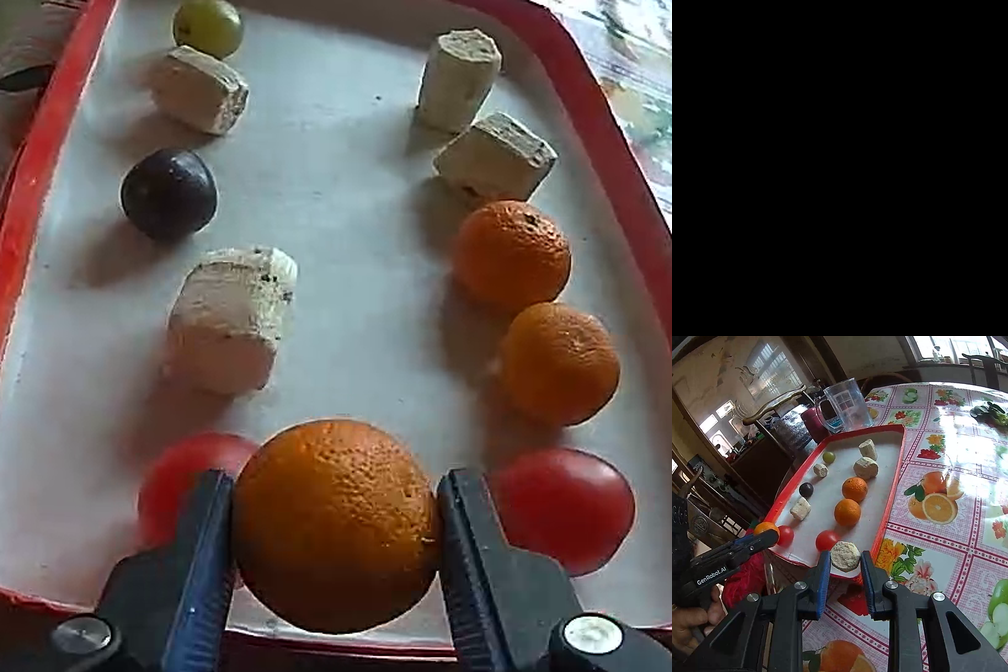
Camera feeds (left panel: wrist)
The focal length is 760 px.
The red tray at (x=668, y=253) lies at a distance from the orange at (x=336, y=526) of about 0.19 m.
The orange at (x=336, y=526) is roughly 0.03 m across.
